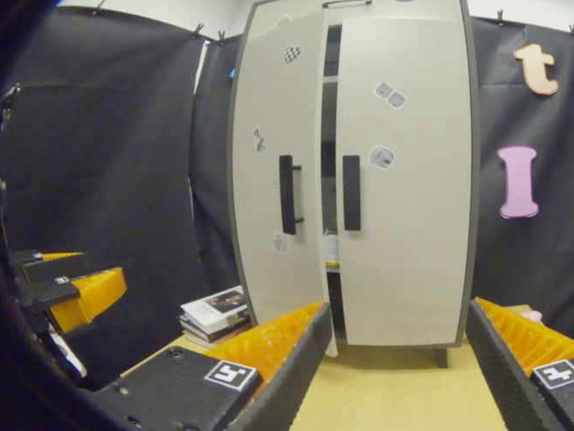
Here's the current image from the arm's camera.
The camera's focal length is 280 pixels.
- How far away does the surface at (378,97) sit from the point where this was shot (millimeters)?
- About 423 mm.
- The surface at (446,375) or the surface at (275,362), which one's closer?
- It looks like the surface at (275,362) is nearer.
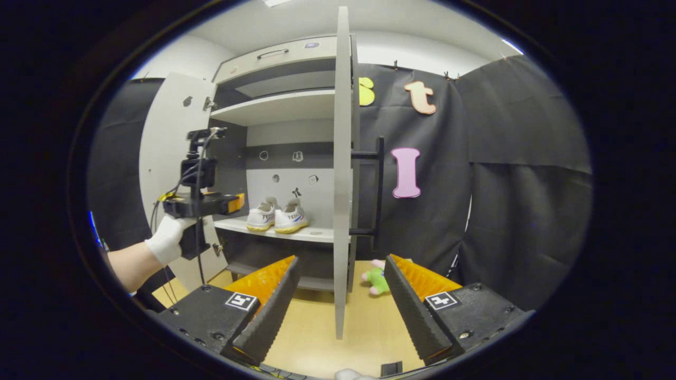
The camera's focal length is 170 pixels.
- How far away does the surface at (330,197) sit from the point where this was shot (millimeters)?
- About 724 mm.
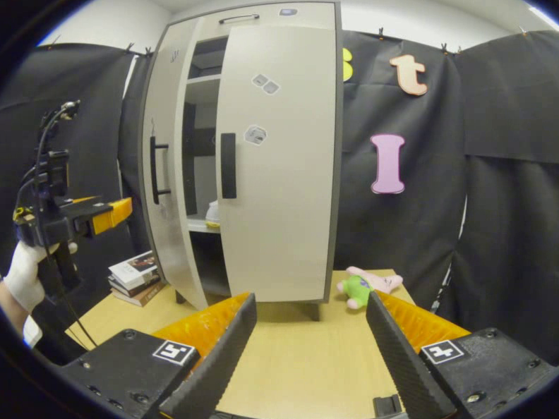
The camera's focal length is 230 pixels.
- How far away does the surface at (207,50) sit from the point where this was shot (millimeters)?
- About 503 mm.
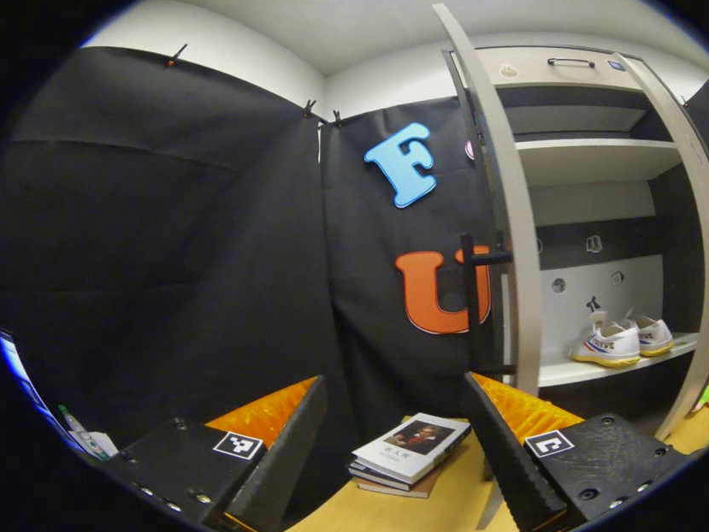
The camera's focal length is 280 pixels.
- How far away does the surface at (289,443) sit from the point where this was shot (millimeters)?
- About 85 mm.
